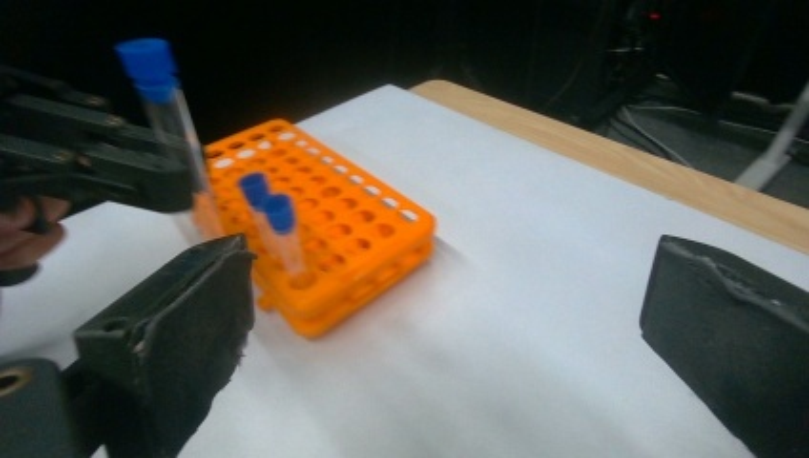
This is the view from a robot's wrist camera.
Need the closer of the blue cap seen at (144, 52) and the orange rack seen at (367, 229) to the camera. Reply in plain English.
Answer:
For the blue cap seen at (144, 52) versus the orange rack seen at (367, 229), closer to the camera is the blue cap.
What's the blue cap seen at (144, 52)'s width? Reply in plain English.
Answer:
The physical width of the blue cap seen at (144, 52) comes out to 0.015 m.
